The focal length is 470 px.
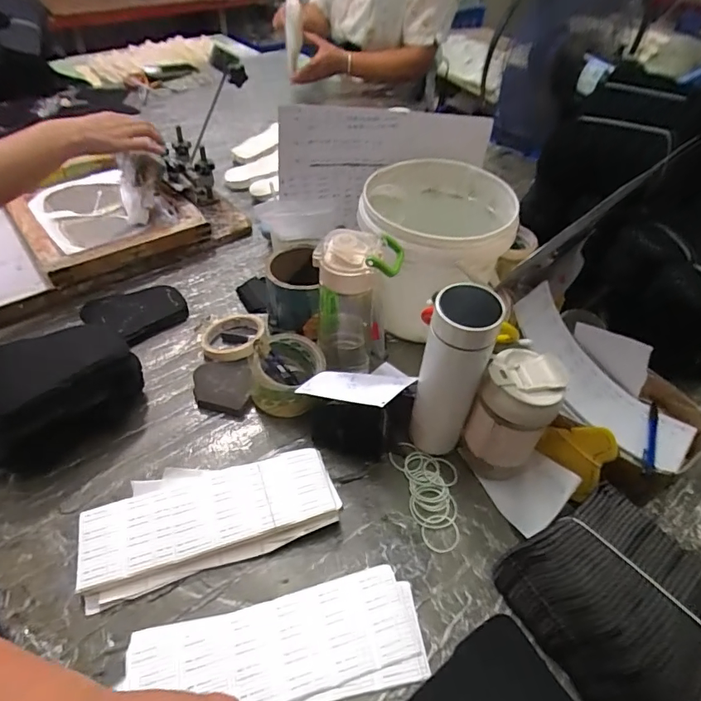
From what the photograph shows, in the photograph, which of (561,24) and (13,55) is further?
(13,55)

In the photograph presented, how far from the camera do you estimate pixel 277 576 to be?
481 mm

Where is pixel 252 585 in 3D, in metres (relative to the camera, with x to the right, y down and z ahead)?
(-0.098, 0.235, 0.473)

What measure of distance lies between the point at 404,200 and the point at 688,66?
1.180m

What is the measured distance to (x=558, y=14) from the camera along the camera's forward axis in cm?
100.0

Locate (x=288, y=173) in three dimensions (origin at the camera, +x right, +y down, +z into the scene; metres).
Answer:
(-0.092, -0.264, 0.706)

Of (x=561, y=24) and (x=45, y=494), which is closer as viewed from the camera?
(x=45, y=494)

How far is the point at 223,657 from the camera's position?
42.6 centimetres

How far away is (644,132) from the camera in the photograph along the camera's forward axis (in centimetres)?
64.6

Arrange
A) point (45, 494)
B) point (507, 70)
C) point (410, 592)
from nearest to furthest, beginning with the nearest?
point (410, 592)
point (45, 494)
point (507, 70)

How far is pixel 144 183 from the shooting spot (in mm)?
790

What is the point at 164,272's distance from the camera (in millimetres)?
797

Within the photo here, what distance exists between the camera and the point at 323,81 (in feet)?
4.264

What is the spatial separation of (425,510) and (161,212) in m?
0.693

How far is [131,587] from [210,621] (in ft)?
0.281

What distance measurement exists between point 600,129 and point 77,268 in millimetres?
794

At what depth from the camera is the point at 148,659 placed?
0.421 metres

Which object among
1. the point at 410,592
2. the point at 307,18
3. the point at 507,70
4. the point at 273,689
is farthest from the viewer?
the point at 307,18

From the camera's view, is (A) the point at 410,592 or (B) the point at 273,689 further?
(A) the point at 410,592

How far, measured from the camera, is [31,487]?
53.2 centimetres

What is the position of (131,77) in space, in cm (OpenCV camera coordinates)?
(-58.6, -73.0, 126.6)

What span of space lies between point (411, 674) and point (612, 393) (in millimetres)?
384

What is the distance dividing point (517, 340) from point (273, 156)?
78.0cm
